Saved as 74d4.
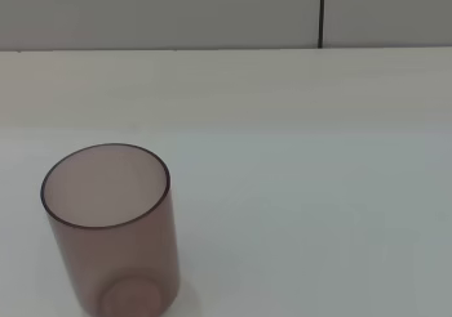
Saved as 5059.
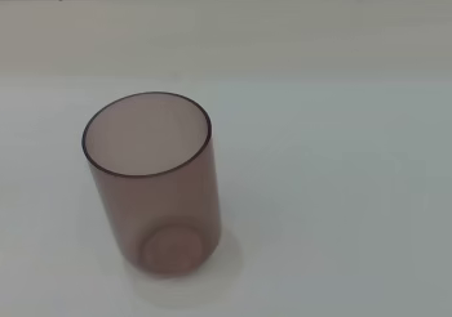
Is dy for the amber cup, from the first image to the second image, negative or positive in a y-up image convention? positive
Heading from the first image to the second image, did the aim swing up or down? down
